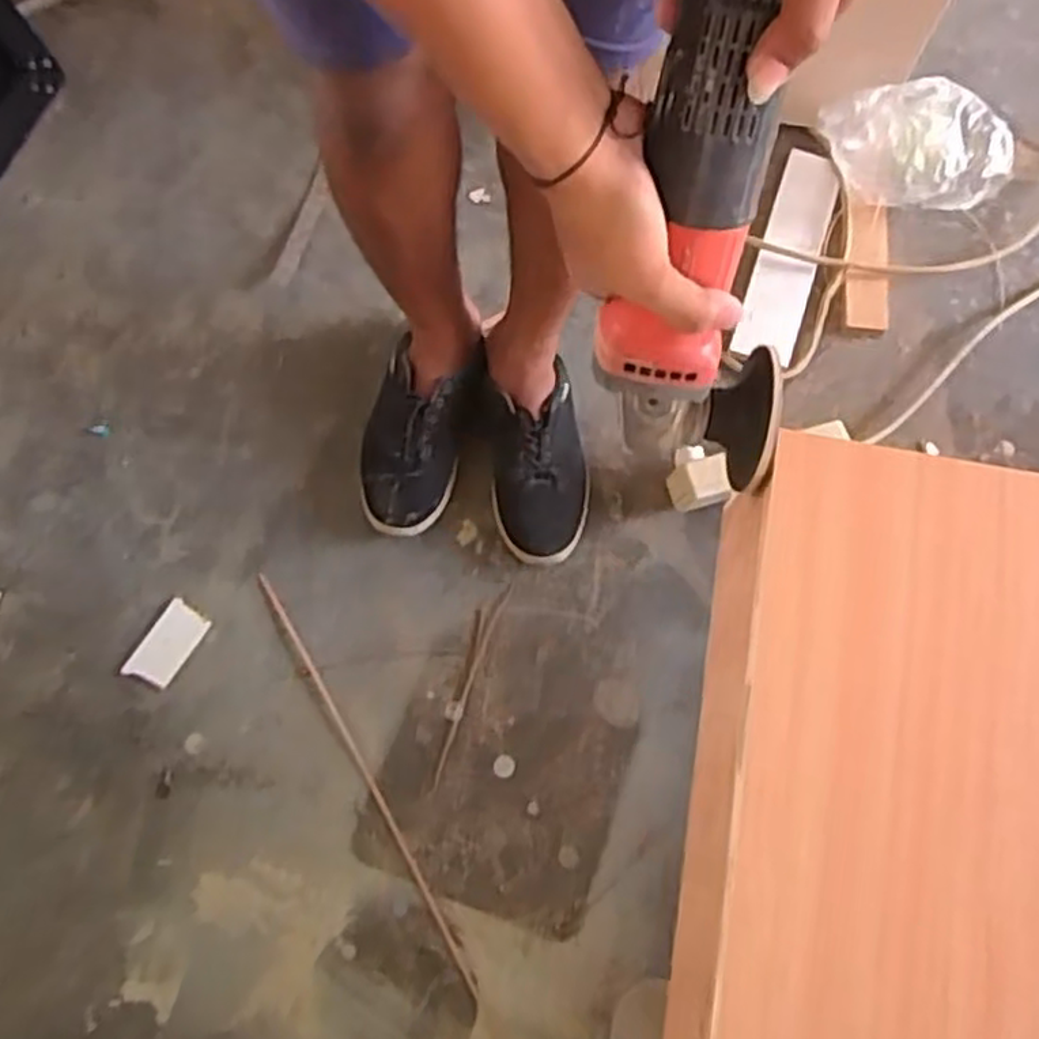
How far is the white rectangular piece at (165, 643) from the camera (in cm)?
94.2
